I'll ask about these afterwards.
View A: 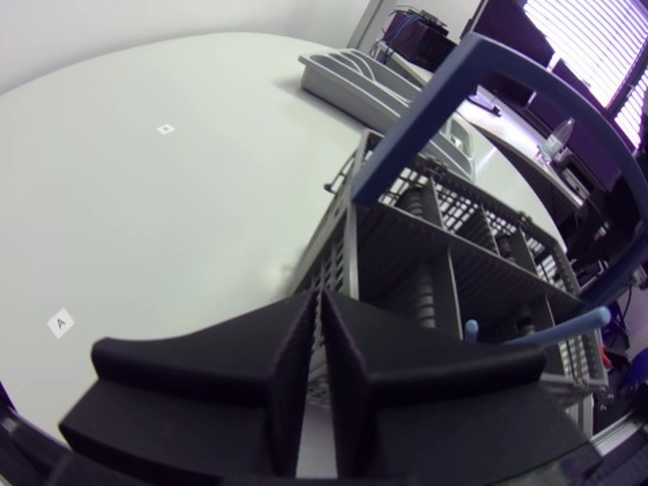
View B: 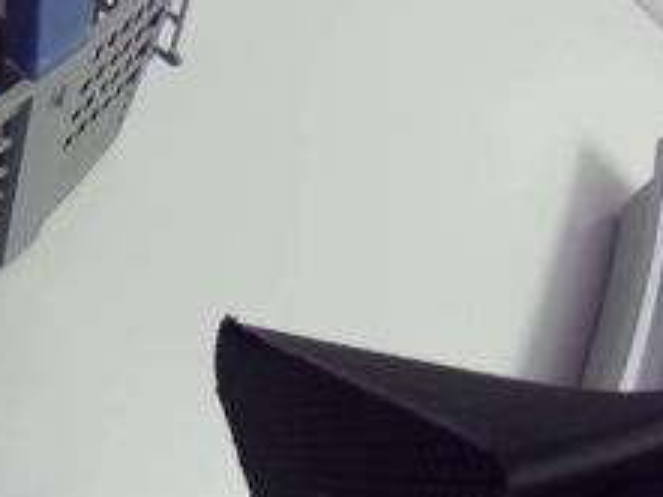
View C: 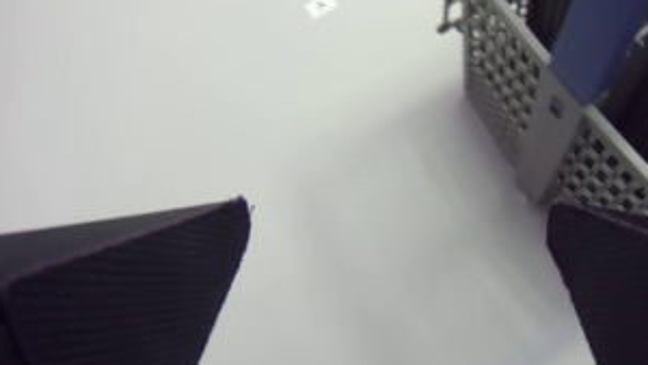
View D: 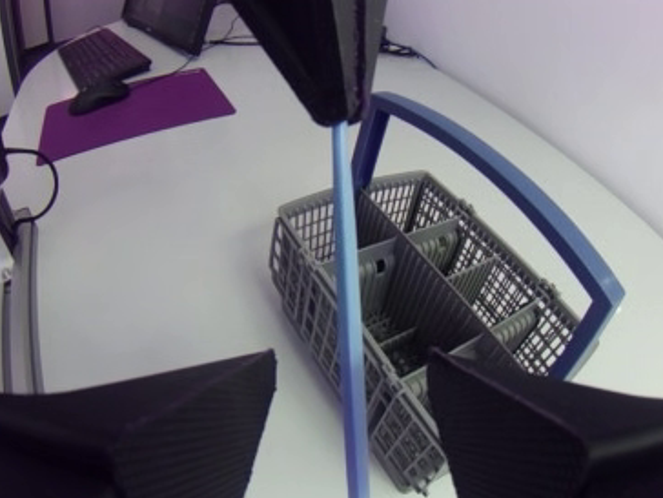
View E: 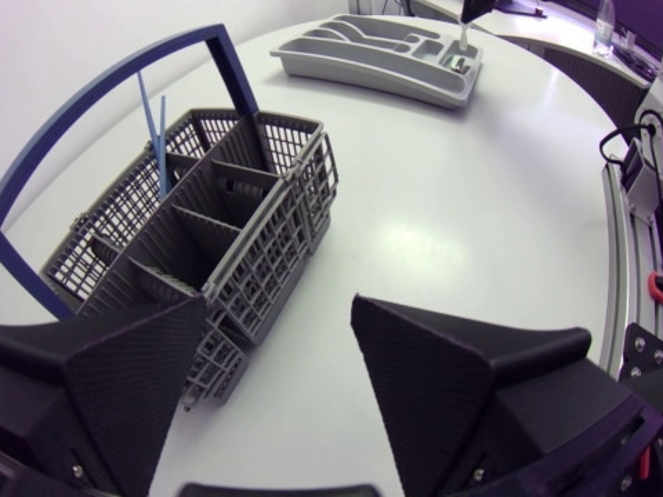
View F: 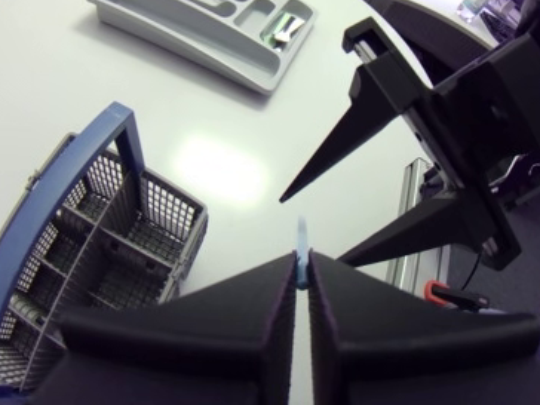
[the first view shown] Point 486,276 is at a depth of 8 in.
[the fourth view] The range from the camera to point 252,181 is 21 in.
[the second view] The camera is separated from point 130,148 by 11 in.
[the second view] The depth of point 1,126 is 5 in.
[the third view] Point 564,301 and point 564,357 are 1 in apart.
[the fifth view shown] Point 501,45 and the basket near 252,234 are 33 in apart.
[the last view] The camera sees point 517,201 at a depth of 64 in.
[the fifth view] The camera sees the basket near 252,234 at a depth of 7 in.
